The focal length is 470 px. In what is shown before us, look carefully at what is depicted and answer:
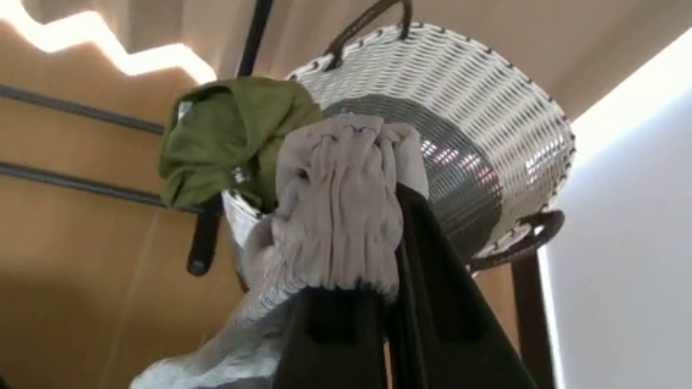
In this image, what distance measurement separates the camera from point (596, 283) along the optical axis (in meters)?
0.911

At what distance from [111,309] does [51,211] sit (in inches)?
7.52

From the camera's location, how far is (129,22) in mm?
929

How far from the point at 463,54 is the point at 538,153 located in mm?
182

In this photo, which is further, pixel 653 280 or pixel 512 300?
pixel 512 300

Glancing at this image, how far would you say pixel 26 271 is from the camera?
2.311ft

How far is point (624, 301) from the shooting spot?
2.768 ft

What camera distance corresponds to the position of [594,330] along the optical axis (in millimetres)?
891

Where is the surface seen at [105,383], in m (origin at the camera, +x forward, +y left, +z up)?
(0.680, 0.357, -0.283)

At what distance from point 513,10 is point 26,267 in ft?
3.091

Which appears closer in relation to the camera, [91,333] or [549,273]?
[91,333]

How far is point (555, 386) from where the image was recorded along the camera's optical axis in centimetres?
94.8

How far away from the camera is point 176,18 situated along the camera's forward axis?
37.46 inches

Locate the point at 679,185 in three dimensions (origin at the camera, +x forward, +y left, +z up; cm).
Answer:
(78.8, -56.4, 1.5)

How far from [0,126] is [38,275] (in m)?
0.271

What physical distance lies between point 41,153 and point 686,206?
1083 millimetres

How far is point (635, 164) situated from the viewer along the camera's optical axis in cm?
87.0

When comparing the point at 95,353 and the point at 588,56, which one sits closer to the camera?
the point at 95,353

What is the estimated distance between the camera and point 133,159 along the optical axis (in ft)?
2.761

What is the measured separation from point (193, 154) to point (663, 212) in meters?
0.790

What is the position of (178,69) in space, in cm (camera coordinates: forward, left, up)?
(95.7, 33.7, 25.1)
